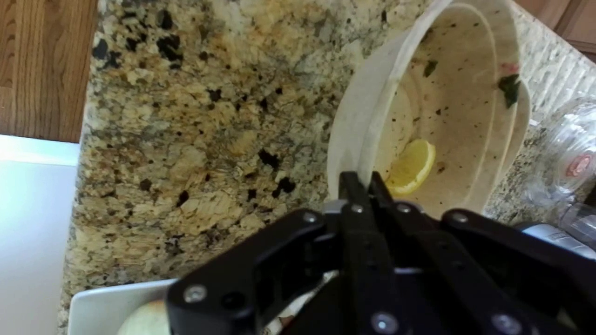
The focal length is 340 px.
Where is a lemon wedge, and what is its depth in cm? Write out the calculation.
Location: (412, 165)
Endpoints: (397, 158), (424, 179)
Span in pixels = √((424 - 397)² + (179 - 158)²) = 34 px
Physical span ≈ 2.8 cm
Depth = focal length · physical span / span in pixels = 340 · 2.8 / 34 = 28.0 cm
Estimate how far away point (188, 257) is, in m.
0.35
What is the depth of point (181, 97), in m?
0.28
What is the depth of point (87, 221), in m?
0.28
